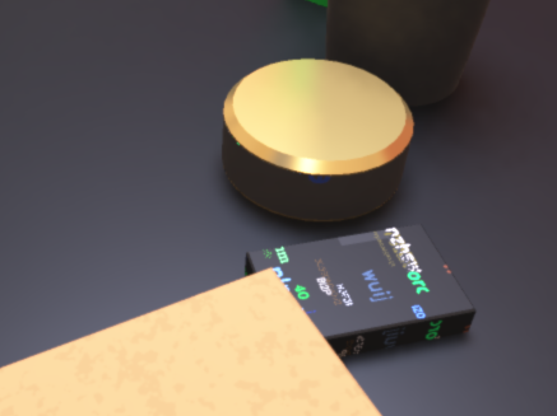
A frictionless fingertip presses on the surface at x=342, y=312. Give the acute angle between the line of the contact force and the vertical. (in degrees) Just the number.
0
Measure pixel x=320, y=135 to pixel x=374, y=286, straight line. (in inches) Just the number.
2.8
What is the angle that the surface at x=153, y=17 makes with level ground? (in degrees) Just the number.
0
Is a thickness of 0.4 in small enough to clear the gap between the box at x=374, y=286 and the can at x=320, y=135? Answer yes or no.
Yes.
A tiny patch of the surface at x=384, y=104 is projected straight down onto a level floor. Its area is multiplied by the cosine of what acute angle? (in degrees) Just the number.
0
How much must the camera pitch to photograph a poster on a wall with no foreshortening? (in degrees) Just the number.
43
